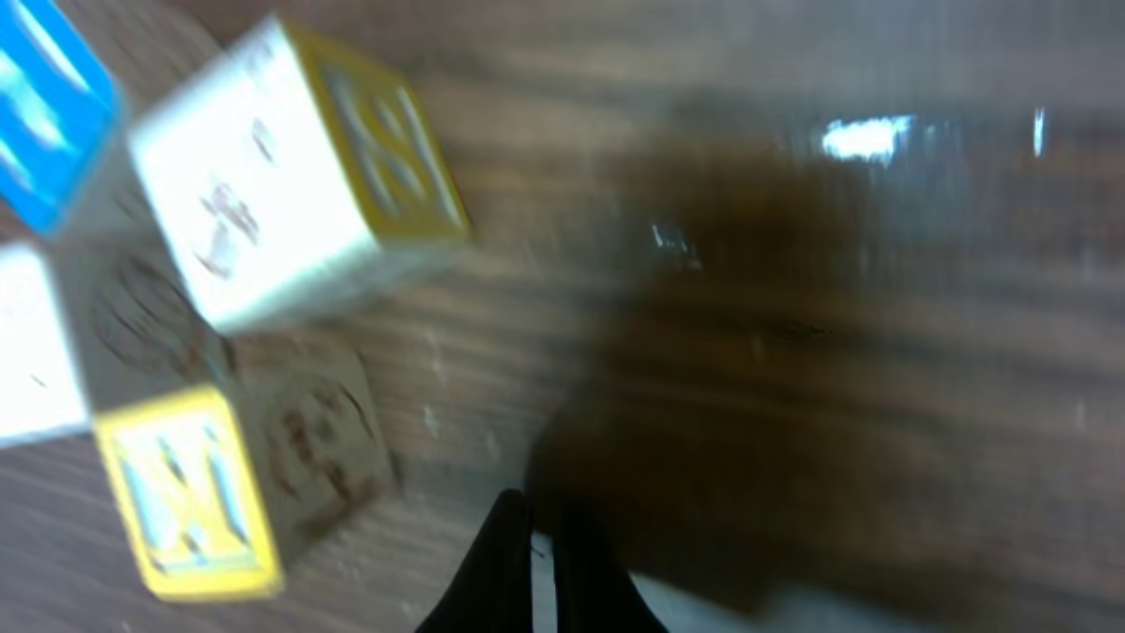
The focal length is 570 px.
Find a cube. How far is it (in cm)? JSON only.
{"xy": [290, 167], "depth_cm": 7.1}
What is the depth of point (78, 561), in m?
0.145
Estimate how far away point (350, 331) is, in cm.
10.9
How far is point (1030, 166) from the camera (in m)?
0.072
